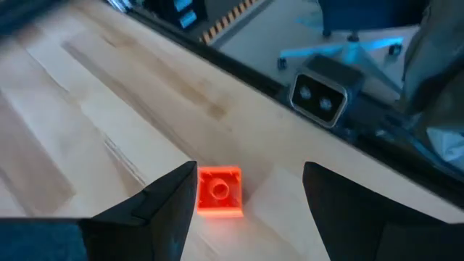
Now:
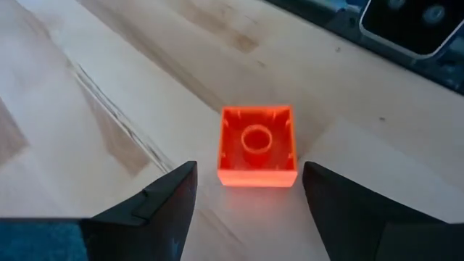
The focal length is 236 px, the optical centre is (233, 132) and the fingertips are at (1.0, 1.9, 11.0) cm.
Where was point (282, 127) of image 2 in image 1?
[235, 182]
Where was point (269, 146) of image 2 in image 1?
[227, 194]
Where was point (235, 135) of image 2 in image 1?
[207, 187]
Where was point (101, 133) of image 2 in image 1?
[124, 184]
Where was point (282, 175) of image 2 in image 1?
[235, 210]
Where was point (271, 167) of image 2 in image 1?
[230, 206]
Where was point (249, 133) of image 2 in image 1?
[215, 186]
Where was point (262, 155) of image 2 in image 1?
[223, 200]
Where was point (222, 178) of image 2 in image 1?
[200, 214]
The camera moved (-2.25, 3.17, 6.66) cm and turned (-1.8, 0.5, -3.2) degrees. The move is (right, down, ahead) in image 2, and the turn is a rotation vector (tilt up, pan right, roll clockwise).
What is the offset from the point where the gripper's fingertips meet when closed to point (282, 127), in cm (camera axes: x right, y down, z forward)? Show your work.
In image 1: (235, 182)
Lens distortion: small
Corrected for the turn = (235, 182) rotated by (1.8, -0.5, 3.2) degrees = (230, 174)
Shift in x = 230 - 282 = -52 px
Pixels from centre = 230 - 233 = -3 px
Depth = (focal length * move right - pixels from centre * move ahead) / shift = (236 * (-2.25) - (-3) * 6.66) / (-52) = (-531 - (-19.98)) / (-52) = -511.02 / (-52) = 9.8 cm
Right of the camera = (x - centre x) * depth / focal length = (282 - 233) * 9.8 / 236 = 2.0 cm
Down from the camera = (y - centre y) * depth / focal length = (127 - 132) * 9.8 / 236 = -0.2 cm
From the fingertips = (right, down, depth) - fingertips = (2.0, -0.2, 9.8) - (1.0, 1.9, 11.0) = (1.0, -2.1, -1.2) cm
Would closing now pinch that exact spot? no
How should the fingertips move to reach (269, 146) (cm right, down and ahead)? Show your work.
In image 1: (227, 194)
Lens distortion: small
Corrected for the turn = (227, 194) rotated by (1.8, -0.5, 3.2) degrees = (222, 186)
Shift in x = 222 - 269 = -47 px
Pixels from centre = 222 - 233 = -11 px
Depth = (focal length * move right - pixels from centre * move ahead) / shift = (236 * (-2.25) - (-11) * 6.66) / (-47) = (-531 - (-73.26)) / (-47) = -457.74 / (-47) = 9.7 cm
Right of the camera = (x - centre x) * depth / focal length = (269 - 233) * 9.7 / 236 = 1.5 cm
Down from the camera = (y - centre y) * depth / focal length = (146 - 132) * 9.7 / 236 = 0.6 cm
From the fingertips = (right, down, depth) - fingertips = (1.5, 0.6, 9.7) - (1.0, 1.9, 11.0) = (0.5, -1.3, -1.3) cm
Would closing now pinch that exact spot? maybe
